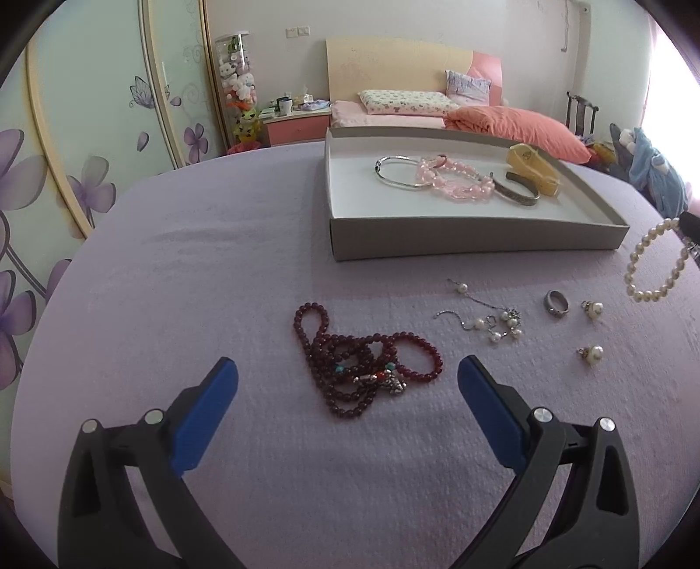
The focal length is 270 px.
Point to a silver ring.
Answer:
(556, 303)

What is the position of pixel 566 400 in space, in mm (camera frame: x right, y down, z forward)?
(127, 67, 107)

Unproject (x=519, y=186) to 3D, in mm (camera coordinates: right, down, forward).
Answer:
(206, -120, 261)

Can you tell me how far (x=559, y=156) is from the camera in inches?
35.05

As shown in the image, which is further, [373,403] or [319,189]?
[319,189]

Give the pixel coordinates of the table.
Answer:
(210, 280)

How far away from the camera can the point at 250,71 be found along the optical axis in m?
1.449

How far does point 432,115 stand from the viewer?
1459mm

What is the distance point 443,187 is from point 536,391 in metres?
0.197

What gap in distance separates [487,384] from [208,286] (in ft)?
0.580

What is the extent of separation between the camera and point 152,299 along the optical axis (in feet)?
0.543

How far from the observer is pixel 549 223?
0.161 meters

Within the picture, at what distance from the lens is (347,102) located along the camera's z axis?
1.677 meters

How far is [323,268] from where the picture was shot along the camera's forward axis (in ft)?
0.586

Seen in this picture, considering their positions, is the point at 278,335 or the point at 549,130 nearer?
the point at 278,335

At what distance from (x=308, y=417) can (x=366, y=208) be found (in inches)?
6.64

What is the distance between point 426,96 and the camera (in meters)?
1.521

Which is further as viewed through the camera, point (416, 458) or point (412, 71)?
point (412, 71)

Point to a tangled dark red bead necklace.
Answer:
(358,363)

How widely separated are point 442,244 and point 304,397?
0.130 m
